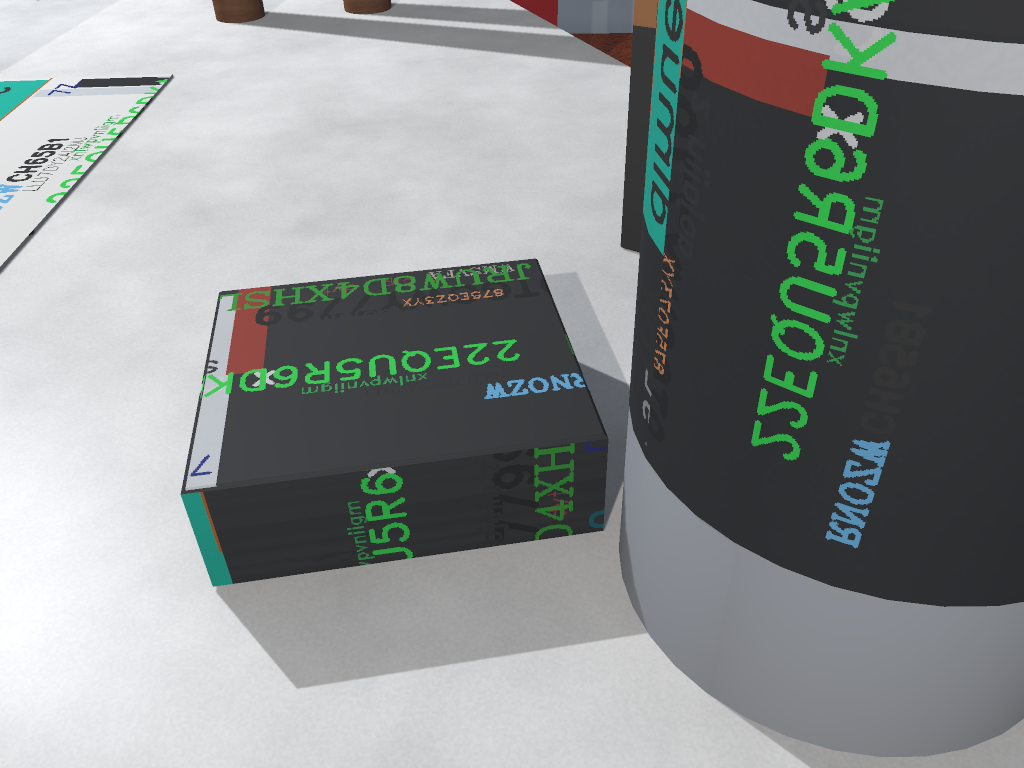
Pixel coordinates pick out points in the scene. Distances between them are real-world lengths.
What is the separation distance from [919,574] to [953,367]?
35 millimetres

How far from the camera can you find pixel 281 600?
0.179 meters

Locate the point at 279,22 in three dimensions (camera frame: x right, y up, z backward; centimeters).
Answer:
(-14.1, 22.0, -53.2)

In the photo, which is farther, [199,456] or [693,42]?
[199,456]

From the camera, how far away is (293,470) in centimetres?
16.9

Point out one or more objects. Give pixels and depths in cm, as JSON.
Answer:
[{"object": "box", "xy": [390, 423], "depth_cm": 17.9}]

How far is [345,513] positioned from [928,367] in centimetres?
11.3

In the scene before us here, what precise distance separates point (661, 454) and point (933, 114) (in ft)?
0.233

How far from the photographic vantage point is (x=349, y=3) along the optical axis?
0.541 meters

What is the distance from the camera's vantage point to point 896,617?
0.421 feet

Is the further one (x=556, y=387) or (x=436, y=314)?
(x=436, y=314)

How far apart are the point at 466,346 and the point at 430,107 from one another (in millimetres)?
241

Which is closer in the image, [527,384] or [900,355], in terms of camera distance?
[900,355]

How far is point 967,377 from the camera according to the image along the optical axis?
102 millimetres

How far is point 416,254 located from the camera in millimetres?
295

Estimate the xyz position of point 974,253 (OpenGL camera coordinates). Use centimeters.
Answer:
(4.9, 1.4, -9.4)

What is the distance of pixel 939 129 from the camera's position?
88 millimetres

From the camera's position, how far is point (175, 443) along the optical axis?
0.220 metres
